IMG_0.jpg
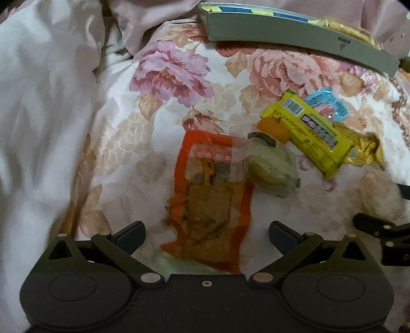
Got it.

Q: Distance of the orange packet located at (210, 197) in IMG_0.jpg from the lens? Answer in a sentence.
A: The scene depth at the orange packet located at (210, 197) in IMG_0.jpg is 15.0 cm.
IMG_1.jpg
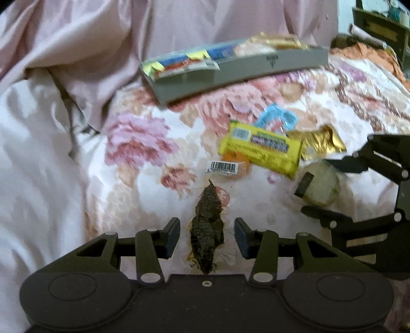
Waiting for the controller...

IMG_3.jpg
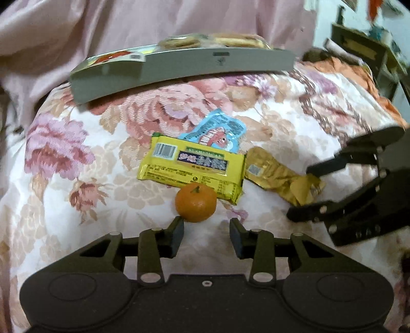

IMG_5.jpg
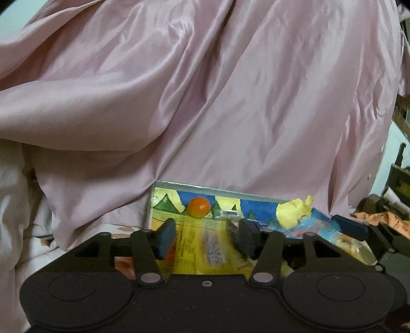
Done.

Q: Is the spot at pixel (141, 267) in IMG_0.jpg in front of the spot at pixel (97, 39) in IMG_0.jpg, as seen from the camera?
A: Yes.
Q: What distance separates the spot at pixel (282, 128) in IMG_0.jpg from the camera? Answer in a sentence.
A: The spot at pixel (282, 128) in IMG_0.jpg lies at roughly 18.5 cm from the camera.
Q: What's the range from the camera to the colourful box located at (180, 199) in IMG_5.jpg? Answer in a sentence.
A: The distance between the lens and the colourful box located at (180, 199) in IMG_5.jpg is 34.2 cm.
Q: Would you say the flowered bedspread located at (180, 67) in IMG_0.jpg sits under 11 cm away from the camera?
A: No.
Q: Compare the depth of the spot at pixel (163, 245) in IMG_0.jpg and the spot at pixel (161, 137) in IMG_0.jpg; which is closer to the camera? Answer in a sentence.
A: Of the spot at pixel (161, 137) in IMG_0.jpg and the spot at pixel (163, 245) in IMG_0.jpg, the one nearer the lens is the spot at pixel (163, 245) in IMG_0.jpg.
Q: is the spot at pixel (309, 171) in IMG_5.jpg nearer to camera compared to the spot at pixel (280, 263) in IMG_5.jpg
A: No.
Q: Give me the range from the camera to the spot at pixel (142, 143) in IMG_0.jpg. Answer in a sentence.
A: Measured from the camera, the spot at pixel (142, 143) in IMG_0.jpg is 20.1 cm away.
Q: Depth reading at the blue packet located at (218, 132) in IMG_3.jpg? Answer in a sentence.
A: Seen from the camera, the blue packet located at (218, 132) in IMG_3.jpg lies at a depth of 23.1 cm.
